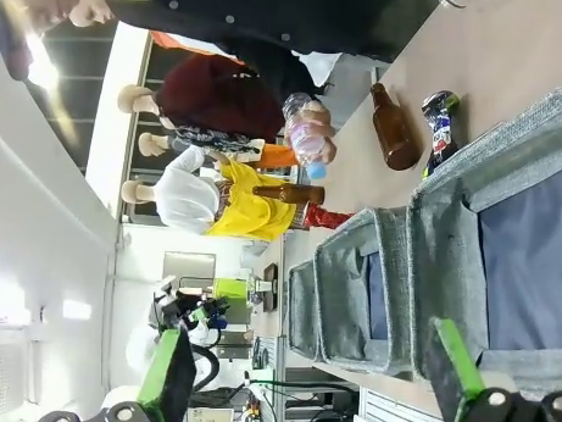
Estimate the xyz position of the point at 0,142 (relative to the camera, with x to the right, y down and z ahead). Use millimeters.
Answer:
(-1953, -484, 2606)

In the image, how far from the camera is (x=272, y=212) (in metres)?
2.69

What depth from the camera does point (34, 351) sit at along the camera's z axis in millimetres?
3108

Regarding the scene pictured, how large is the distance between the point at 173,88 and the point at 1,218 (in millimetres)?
1658

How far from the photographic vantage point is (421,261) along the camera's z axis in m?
0.49

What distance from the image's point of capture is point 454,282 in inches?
19.28

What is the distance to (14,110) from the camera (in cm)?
276.5

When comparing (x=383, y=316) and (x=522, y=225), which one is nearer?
(x=522, y=225)

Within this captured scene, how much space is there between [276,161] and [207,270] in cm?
369.2

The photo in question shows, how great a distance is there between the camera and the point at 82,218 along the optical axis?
181.75 inches

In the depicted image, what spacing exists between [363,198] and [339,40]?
32.2 centimetres

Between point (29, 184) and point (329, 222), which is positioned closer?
point (329, 222)

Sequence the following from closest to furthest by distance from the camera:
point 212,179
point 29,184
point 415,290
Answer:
point 415,290 < point 212,179 < point 29,184

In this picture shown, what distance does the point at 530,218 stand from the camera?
38.7cm

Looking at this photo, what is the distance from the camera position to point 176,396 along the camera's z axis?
0.12 m

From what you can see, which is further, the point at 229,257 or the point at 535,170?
the point at 229,257

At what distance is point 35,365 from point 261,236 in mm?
2231

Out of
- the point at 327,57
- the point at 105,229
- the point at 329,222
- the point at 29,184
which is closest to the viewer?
the point at 329,222

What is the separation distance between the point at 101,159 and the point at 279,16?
5.82m

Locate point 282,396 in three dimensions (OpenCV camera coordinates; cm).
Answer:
(0.1, 104.8, 233.3)

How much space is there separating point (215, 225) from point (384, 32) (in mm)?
2153

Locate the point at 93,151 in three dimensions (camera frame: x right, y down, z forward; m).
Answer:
(-2.712, -0.857, 5.928)

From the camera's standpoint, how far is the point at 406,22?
0.74m
